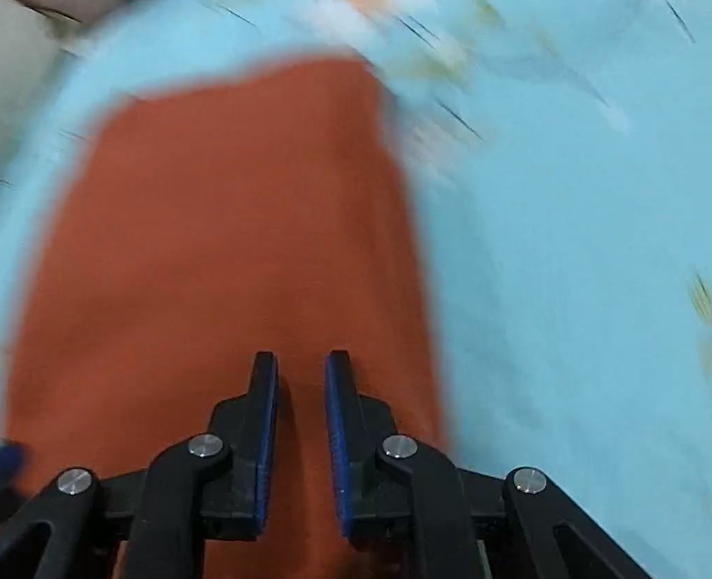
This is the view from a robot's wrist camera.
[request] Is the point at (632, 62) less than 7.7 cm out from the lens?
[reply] nope
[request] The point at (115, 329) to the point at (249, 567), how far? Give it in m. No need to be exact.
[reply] 0.12 m
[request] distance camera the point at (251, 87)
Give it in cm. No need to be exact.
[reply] 22 cm
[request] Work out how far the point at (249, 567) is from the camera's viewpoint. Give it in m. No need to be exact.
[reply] 0.11 m
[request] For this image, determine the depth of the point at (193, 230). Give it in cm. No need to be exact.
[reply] 18 cm
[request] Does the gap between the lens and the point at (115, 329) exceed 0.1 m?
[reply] yep
